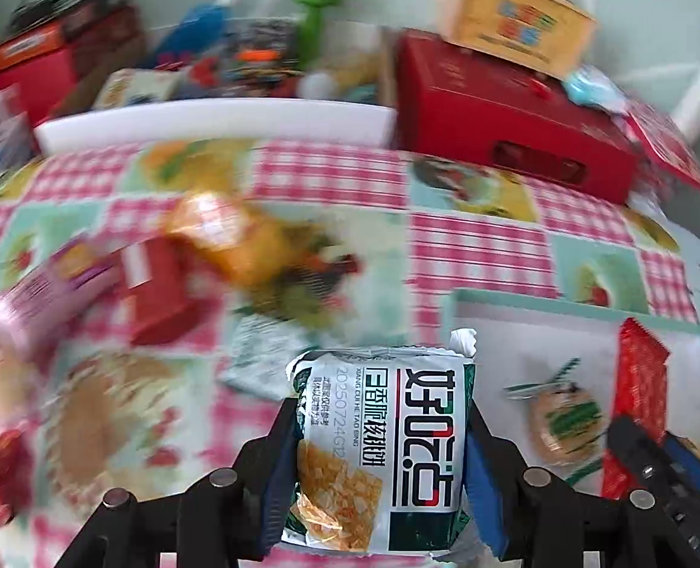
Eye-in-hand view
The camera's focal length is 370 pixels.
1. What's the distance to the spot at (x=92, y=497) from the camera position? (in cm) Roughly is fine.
Approximately 15 cm.
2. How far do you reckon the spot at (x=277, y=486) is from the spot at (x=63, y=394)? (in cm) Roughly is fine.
Close to 20 cm.
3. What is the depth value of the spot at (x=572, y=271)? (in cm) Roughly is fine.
It's 28 cm away.
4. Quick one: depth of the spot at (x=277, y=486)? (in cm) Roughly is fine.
8 cm or so.
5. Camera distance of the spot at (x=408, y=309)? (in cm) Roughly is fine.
The depth is 25 cm.
